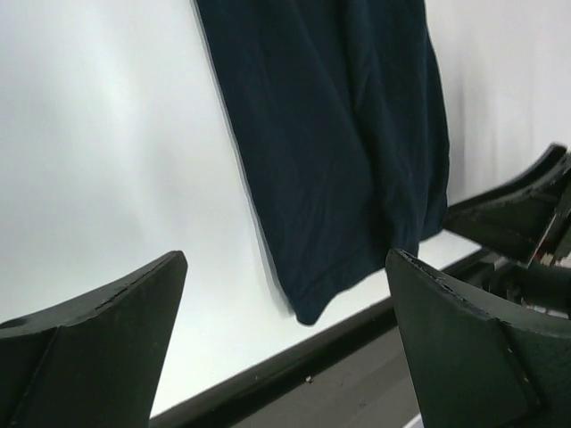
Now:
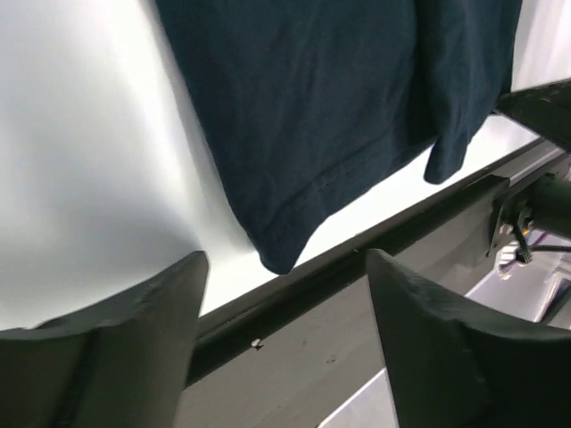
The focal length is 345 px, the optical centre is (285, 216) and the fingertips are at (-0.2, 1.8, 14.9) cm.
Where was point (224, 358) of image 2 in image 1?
[286, 389]
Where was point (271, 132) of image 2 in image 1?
[302, 243]
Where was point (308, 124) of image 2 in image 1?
[322, 239]
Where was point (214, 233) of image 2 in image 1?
[273, 304]
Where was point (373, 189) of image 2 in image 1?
[365, 280]
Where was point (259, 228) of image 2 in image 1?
[296, 296]
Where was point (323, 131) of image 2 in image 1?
[331, 243]
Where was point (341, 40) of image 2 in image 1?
[337, 194]
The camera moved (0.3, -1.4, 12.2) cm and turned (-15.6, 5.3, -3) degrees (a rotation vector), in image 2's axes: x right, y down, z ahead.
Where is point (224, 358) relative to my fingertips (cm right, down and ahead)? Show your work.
In image 1: (286, 389)
Lens distortion: small
Without the rotation = (286, 389) rotated by (15.6, -5.3, 3) degrees = (249, 283)
Disparity in y = 283 - 358 = -75 px
Pixels from centre = 283 - 216 = 67 px
Depth = (focal length * move down - pixels from centre * move ahead) / disparity = (345 * (-1.4) - 67 * 12.2) / (-75) = (-483 - 817.4) / (-75) = -1300.4 / (-75) = 17.3 cm
Right of the camera = (x - centre x) * depth / focal length = (224 - 285) * 17.3 / 345 = -3.1 cm
Down from the camera = (y - centre y) * depth / focal length = (358 - 216) * 17.3 / 345 = 7.1 cm
From the fingertips = (right, down, depth) - fingertips = (-3.1, 7.1, 17.3) - (-0.2, 1.8, 14.9) = (-2.9, 5.3, 2.4) cm
If I closed now, would that point be between the fingertips? no
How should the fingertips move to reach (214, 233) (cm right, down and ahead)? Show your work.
In image 1: (273, 304)
Lens distortion: small
Without the rotation = (273, 304) rotated by (15.6, -5.3, 3) degrees = (239, 207)
Disparity in y = 207 - 233 = -26 px
Pixels from centre = 207 - 216 = -9 px
Depth = (focal length * move down - pixels from centre * move ahead) / disparity = (345 * (-1.4) - (-9) * 12.2) / (-26) = (-483 - (-109.8)) / (-26) = -373.2 / (-26) = 14.4 cm
Right of the camera = (x - centre x) * depth / focal length = (214 - 285) * 14.4 / 345 = -3.0 cm
Down from the camera = (y - centre y) * depth / focal length = (233 - 216) * 14.4 / 345 = 0.7 cm
From the fingertips = (right, down, depth) - fingertips = (-3.0, 0.7, 14.4) - (-0.2, 1.8, 14.9) = (-2.8, -1.1, -0.5) cm
If I closed now, would that point be between the fingertips? maybe
